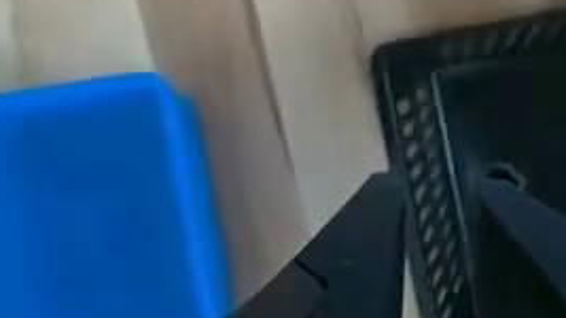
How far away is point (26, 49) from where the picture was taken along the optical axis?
0.915ft

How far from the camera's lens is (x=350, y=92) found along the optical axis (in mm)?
256

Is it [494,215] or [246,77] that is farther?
[246,77]

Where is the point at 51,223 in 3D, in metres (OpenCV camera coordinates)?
(-0.090, 0.025, 0.292)

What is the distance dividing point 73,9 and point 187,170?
8.6 centimetres

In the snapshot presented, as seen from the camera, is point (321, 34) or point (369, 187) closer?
point (369, 187)

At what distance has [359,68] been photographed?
25.3 centimetres

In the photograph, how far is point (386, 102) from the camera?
236 mm

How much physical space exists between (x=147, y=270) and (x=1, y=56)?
102mm

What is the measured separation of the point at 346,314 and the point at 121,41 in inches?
8.84

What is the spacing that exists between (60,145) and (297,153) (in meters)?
0.094

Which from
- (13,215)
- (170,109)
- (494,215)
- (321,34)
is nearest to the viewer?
(494,215)

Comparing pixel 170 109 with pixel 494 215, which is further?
pixel 170 109

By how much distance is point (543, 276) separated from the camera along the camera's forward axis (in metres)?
0.071

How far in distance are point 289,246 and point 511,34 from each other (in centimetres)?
11.7

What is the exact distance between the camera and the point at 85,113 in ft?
0.913

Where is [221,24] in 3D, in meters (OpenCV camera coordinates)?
(-0.022, -0.051, 0.260)

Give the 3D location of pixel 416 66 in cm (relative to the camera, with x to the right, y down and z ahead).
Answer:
(4.8, -3.3, 24.1)

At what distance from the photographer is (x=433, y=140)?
0.807 feet

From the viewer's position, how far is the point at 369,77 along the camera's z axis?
251 millimetres

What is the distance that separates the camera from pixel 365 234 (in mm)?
82

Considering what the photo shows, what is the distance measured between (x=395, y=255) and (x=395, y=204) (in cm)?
1.5

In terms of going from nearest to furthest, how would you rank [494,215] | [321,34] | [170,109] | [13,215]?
[494,215] → [170,109] → [321,34] → [13,215]
